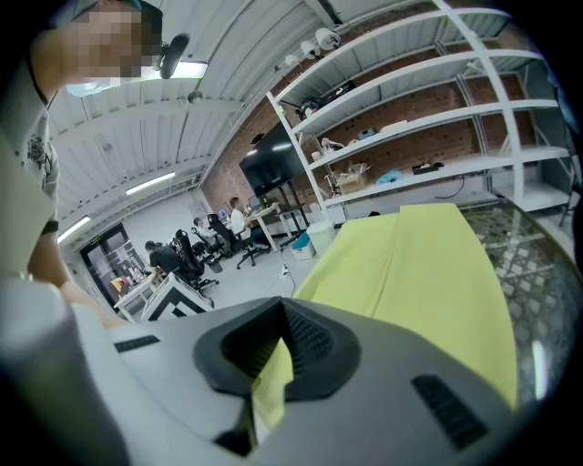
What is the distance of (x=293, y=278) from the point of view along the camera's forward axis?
1.545 meters

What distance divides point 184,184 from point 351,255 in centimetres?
531.3

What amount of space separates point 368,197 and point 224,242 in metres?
3.227

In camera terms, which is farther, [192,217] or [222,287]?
[192,217]

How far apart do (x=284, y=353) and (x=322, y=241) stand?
4.432 ft

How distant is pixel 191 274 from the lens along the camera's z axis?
188.4 cm

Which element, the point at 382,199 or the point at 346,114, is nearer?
the point at 346,114

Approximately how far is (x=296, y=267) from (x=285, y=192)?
4.481ft

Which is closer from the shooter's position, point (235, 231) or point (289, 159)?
point (289, 159)

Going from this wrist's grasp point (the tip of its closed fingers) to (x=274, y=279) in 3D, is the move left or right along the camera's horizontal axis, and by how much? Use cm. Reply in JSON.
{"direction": "left", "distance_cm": 10.1}

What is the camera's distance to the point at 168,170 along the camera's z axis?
8.543ft

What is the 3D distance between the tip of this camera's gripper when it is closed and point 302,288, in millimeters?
246

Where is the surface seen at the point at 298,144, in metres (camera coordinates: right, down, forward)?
(0.159, -0.928, 1.291)

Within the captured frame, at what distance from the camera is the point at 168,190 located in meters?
3.517

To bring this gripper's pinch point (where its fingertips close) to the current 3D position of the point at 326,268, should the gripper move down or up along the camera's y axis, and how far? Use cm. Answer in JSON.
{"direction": "down", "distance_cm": 4.7}

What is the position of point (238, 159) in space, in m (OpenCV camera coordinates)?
(-1.005, -1.637, 2.792)

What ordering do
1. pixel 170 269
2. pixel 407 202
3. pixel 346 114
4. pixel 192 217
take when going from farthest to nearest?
1. pixel 192 217
2. pixel 170 269
3. pixel 407 202
4. pixel 346 114

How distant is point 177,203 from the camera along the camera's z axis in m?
4.052

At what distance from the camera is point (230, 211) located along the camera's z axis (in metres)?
4.041

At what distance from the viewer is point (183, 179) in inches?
138.00

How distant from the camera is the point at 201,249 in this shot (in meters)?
3.997

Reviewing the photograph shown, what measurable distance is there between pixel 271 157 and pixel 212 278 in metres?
2.546

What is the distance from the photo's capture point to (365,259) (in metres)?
0.322

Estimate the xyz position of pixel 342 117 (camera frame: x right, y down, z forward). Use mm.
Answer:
(703, -1353, 1264)

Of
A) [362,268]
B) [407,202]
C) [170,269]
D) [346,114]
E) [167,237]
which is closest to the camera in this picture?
[362,268]

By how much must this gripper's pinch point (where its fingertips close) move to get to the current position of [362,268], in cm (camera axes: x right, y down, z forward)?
(19.9, 3.5, 19.6)

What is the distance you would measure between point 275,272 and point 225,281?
1.058m
